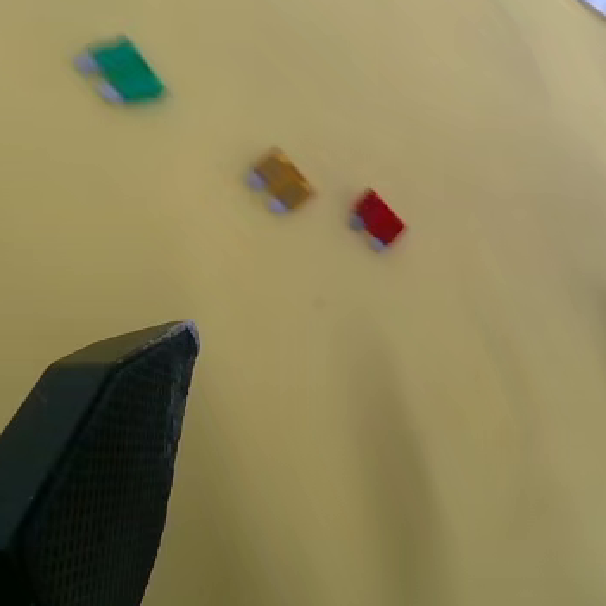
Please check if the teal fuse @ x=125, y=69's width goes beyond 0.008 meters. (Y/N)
Y
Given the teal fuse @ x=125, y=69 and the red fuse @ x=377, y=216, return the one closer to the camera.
the teal fuse
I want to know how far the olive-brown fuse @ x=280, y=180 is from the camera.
~0.206 meters
